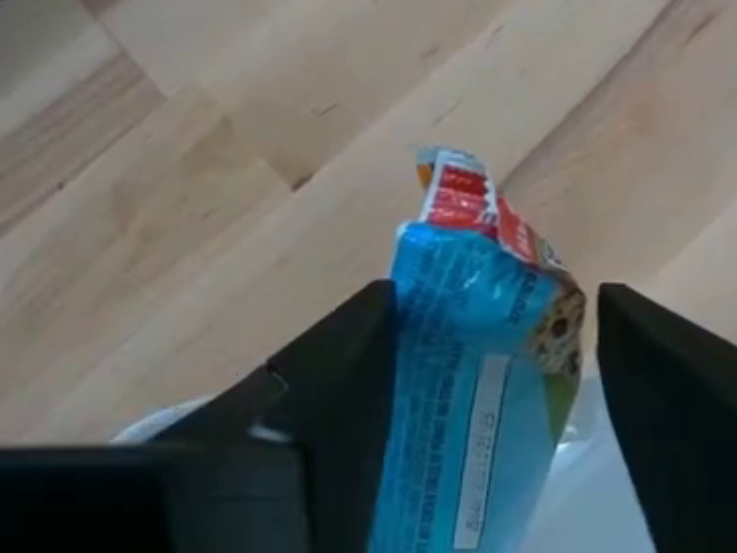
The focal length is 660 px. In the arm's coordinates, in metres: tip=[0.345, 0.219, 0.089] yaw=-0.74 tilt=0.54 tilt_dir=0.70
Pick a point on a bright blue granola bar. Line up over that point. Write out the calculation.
Bright blue granola bar: pixel (473, 356)
Where the gripper would land: (498, 309)
Offset right in the image ~ -0.005 m
Offset up in the image ~ -0.007 m
Image right, in the arm's axes = (cos(yaw), sin(yaw)) = (cos(-0.74), sin(-0.74)) = (0.738, -0.674)
Image up, in the arm's axes = (-sin(yaw), cos(yaw)) = (0.674, 0.738)
Move = offset right * image right + offset up * image up = -0.005 * (0.738, -0.674) + (-0.007) * (0.674, 0.738) = (-0.008, -0.002) m
Goal = tip + move = (0.345, 0.219) + (-0.008, -0.002) = (0.337, 0.217) m
Length of the move = sqrt((-0.008)**2 + (-0.002)**2) = 0.008 m
Lined up before moving (within 0.02 m)? 0.008 < 0.02, so yes
